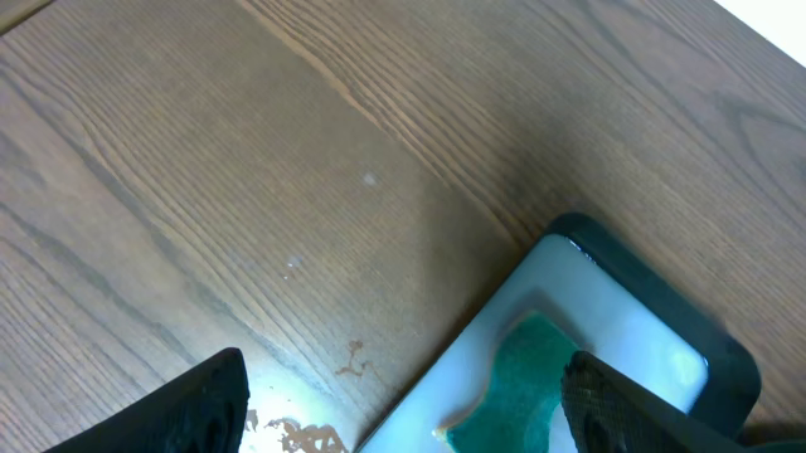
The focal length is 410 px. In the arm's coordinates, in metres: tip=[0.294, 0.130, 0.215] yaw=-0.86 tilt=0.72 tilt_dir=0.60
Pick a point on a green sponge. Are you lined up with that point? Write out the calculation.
Green sponge: pixel (505, 428)
Spot straight below the gripper: (376, 348)
Gap right in the picture ≈ 0.094 m
Gap up in the picture ≈ -0.056 m
Picture right, in the arm's axes = (cos(yaw), sin(yaw)) = (cos(-0.86), sin(-0.86)) = (0.652, -0.758)
Picture up, in the arm's axes = (-sin(yaw), cos(yaw)) = (0.758, 0.652)
Move = gap right × picture right + gap up × picture up = 0.094 × (0.652, -0.758) + (-0.056) × (0.758, 0.652) = (0.019, -0.108) m
Target = tip + move = (0.294, 0.130) + (0.019, -0.108) = (0.313, 0.022) m
Length of the move = √(0.019² + (-0.108)²) = 0.110 m
Lined up (within 0.02 m)? 0.110 ≥ 0.02, so no
